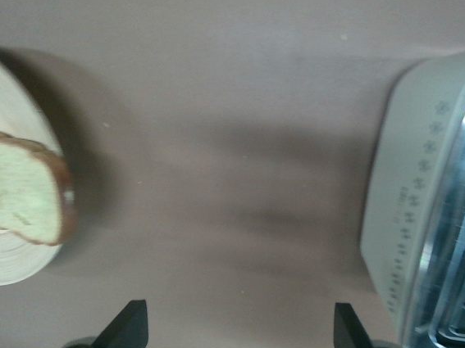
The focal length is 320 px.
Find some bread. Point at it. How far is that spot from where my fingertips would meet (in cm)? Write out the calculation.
Where the fingertips would meet: at (243, 309), depth ≈ 16.4 cm
Bread: at (37, 205), depth ≈ 35.7 cm
Forward = object depth − fingertip depth = 35.7 − 16.4 = 19.3 cm
Right of the fingertips ≈ -24.7 cm
Down from the fingertips ≈ -4.7 cm
Distance = √(forward² + right² + down²) = √(19.3² + (-24.7)² + (-4.7)²) = 31.7 cm
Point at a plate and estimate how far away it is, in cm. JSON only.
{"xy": [22, 258], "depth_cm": 42.3}
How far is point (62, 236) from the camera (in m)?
0.37
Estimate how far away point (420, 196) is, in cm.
22.2
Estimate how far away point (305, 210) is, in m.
0.40
